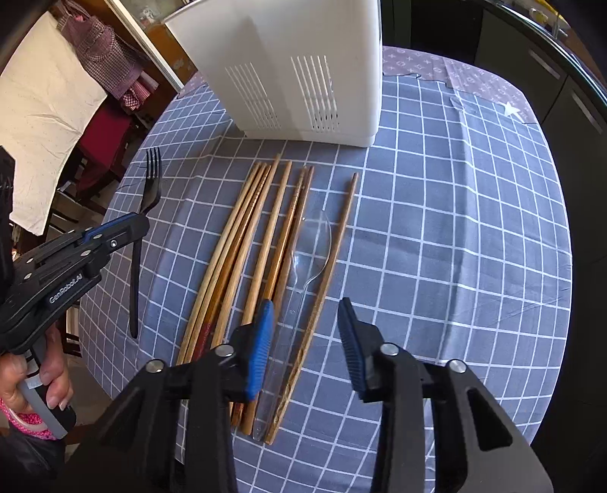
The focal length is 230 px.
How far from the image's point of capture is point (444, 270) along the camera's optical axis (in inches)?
5.76

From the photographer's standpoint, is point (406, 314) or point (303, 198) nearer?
point (406, 314)

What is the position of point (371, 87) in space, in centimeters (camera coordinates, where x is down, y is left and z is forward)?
(-10.8, -4.6, 12.2)

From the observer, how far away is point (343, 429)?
131mm

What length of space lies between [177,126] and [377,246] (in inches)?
12.58

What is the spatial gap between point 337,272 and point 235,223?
94 mm

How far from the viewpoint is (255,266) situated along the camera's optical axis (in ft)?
0.597

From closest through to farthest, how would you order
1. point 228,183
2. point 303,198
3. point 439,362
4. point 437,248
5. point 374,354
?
point 374,354, point 439,362, point 437,248, point 303,198, point 228,183

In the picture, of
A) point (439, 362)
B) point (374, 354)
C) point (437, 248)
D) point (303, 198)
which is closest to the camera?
point (374, 354)

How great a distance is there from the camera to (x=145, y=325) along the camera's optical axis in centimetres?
19.1

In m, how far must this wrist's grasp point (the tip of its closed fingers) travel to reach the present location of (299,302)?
0.037

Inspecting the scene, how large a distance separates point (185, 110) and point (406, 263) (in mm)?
369

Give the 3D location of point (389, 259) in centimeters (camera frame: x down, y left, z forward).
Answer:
(0.7, -6.3, 15.9)

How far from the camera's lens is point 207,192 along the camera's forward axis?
216 mm

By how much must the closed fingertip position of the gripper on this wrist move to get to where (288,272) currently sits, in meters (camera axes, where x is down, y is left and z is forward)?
(-0.020, 0.010, 0.043)

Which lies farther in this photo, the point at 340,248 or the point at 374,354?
the point at 340,248

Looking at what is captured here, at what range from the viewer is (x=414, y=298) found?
0.483 ft

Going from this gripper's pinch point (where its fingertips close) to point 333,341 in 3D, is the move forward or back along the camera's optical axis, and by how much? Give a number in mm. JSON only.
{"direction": "forward", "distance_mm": 23}

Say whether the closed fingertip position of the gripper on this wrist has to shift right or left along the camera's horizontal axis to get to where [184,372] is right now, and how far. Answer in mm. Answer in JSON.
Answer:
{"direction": "left", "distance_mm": 44}

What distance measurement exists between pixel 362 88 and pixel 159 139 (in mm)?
308

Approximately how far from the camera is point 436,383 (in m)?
0.062

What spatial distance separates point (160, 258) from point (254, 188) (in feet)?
0.397

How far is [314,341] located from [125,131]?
151.3 centimetres

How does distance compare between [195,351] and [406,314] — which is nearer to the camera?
[406,314]

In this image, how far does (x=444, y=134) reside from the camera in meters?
0.175

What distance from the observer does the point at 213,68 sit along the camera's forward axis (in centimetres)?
12.8

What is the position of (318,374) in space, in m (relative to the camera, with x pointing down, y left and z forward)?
(0.087, -0.012, 0.148)
